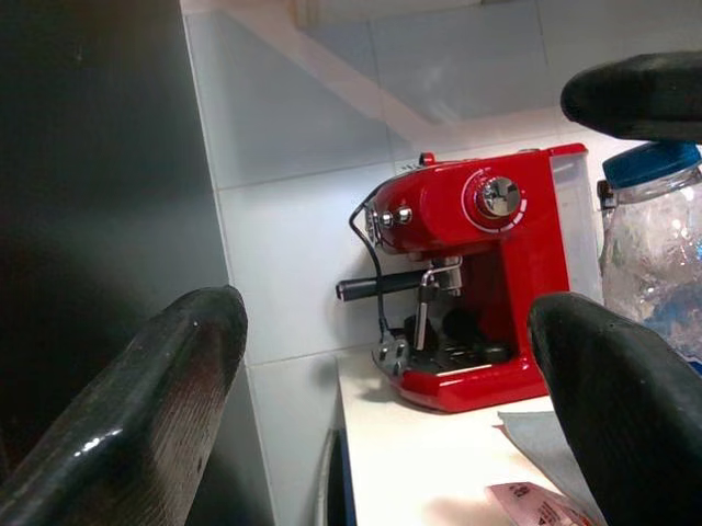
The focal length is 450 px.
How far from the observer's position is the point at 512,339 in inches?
19.85

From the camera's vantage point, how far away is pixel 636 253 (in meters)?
0.184

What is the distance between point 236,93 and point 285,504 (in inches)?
25.15

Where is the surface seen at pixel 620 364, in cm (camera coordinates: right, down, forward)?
(4.1, 1.6, 6.8)

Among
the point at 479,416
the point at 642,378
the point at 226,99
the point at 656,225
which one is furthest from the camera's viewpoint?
the point at 226,99

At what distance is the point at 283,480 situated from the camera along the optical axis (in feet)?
2.247

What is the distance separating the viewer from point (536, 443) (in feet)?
1.226

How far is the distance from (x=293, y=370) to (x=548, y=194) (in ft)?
1.442

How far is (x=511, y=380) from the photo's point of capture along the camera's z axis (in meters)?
0.487

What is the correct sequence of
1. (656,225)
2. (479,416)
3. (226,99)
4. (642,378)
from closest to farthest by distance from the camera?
(642,378)
(656,225)
(479,416)
(226,99)

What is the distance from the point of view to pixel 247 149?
679 millimetres

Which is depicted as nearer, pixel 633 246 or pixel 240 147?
pixel 633 246

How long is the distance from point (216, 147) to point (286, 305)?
26.4cm

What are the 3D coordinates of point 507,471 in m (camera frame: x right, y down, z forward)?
(0.119, 0.162, 0.343)

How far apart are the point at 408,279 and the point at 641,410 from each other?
1.646ft

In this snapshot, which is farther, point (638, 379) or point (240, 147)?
point (240, 147)

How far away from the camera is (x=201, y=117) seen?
0.678 metres

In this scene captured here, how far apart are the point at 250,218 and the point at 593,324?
0.640 metres

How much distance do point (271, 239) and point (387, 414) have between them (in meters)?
0.321

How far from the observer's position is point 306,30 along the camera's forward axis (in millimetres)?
687

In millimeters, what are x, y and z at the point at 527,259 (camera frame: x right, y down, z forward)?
(193, -5, 493)

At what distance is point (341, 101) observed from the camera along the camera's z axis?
0.695m
